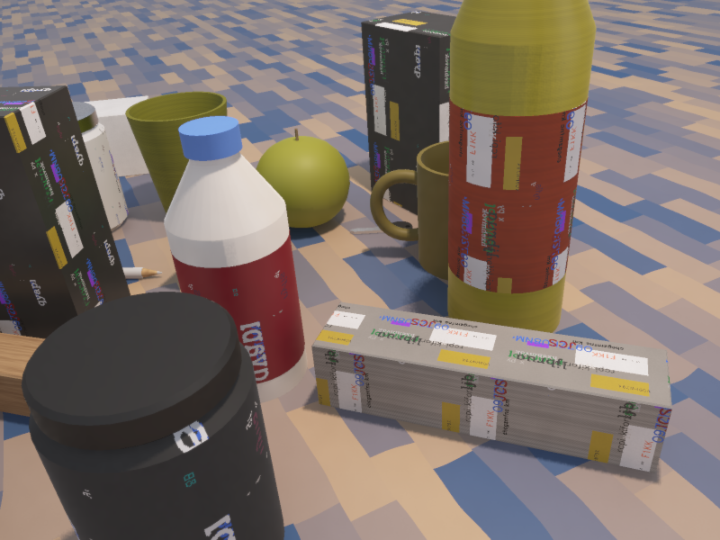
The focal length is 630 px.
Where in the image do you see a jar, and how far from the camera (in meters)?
(153,423), 0.201 meters

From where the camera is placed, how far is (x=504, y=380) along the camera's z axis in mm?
312

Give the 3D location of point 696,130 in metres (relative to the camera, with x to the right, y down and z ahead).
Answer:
(0.376, -0.156, 0.704)

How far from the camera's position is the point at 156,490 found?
0.210m

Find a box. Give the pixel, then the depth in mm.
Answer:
(498,382), 314 mm

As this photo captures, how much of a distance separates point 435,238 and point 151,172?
26.9 cm

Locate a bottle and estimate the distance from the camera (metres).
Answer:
[238, 250], 0.320 metres

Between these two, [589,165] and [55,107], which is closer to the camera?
[55,107]

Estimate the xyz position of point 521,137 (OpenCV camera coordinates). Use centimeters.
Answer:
(8.5, -7.0, 33.1)

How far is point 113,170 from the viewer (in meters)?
0.569

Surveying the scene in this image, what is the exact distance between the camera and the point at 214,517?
0.229 meters

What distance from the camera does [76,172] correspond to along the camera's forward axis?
0.405 metres

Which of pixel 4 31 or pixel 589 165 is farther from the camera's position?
pixel 4 31

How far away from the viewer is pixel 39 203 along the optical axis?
37.0 centimetres

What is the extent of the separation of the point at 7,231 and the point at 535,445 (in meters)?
0.331

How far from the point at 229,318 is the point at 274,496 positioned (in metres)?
0.085

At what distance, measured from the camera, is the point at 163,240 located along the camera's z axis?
22.02 inches

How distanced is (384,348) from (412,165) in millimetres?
251

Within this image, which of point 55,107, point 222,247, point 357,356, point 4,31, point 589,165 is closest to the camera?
point 222,247

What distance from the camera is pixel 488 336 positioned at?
0.341m
